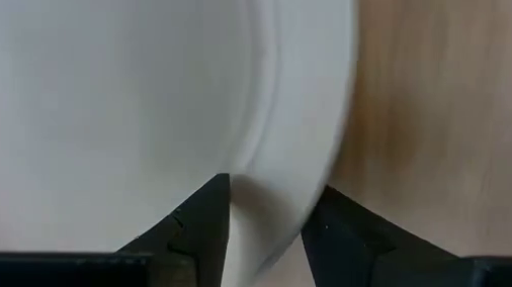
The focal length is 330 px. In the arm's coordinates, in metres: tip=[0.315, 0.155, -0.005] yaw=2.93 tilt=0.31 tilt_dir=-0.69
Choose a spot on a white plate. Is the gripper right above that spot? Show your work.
White plate: pixel (131, 70)
Going straight down, the gripper lands at: (268, 189)
Gap right in the picture ≈ -0.047 m
Gap up in the picture ≈ 0.039 m
Picture right, in the arm's axes = (cos(yaw), sin(yaw)) = (cos(2.93), sin(2.93)) = (-0.978, 0.210)
Picture up, in the arm's axes = (-sin(yaw), cos(yaw)) = (-0.210, -0.978)
Move = gap right · picture right + gap up · picture up = -0.047 · (-0.978, 0.210) + 0.039 · (-0.210, -0.978) = (0.038, -0.048) m
Goal = tip + move = (0.315, 0.155) + (0.038, -0.048) = (0.353, 0.107) m
Length of the move = √(0.038² + (-0.048)²) = 0.061 m
Lined up (within 0.02 m)? 0.061 ≥ 0.02, so no
